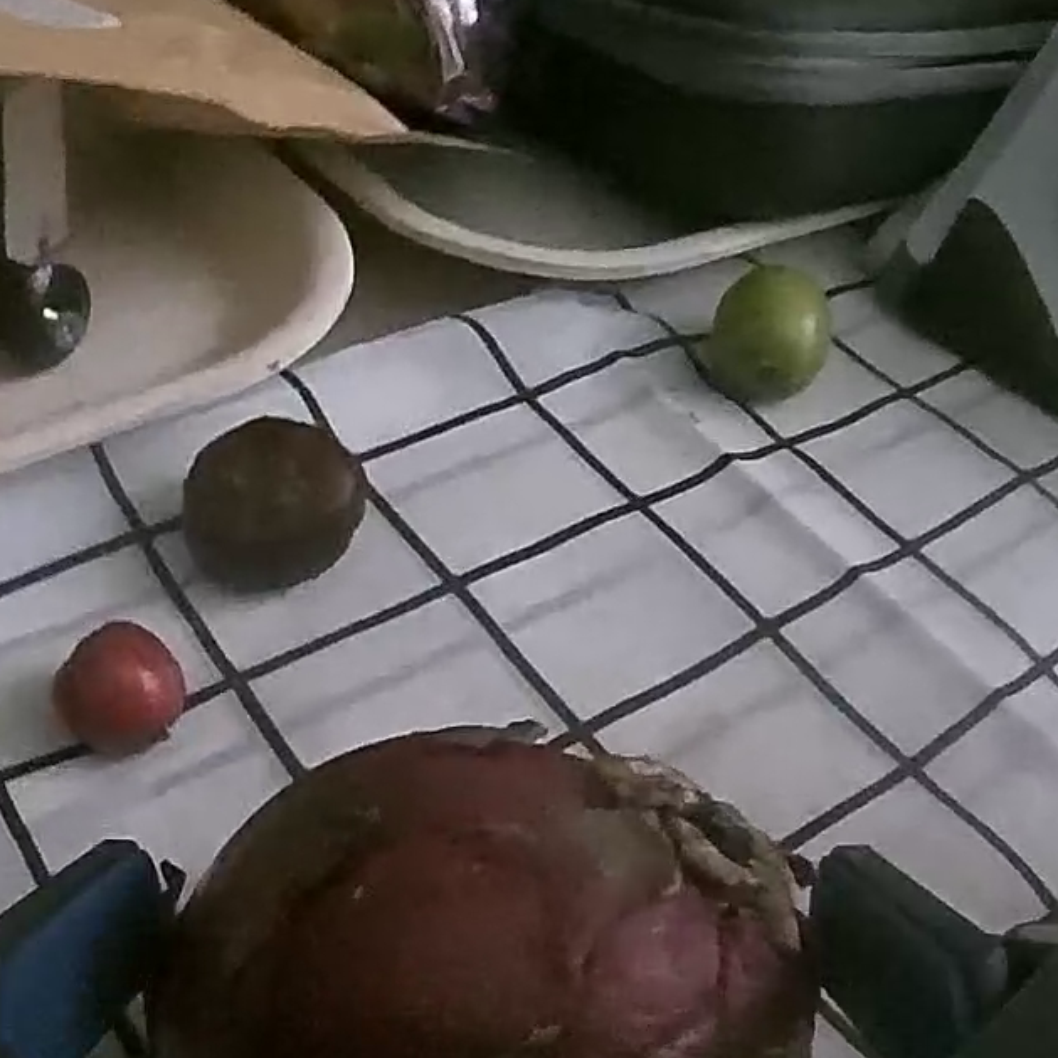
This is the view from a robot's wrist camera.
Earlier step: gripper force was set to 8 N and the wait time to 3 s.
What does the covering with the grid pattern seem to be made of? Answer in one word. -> Fabric
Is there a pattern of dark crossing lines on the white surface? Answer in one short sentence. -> Yes, dark lines cross the white surface in a grid.
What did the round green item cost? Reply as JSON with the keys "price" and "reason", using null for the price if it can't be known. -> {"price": null, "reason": "A photo can't show what the item cost."}
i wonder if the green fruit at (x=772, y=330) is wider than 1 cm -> yes
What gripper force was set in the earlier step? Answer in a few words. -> It was 8 N.
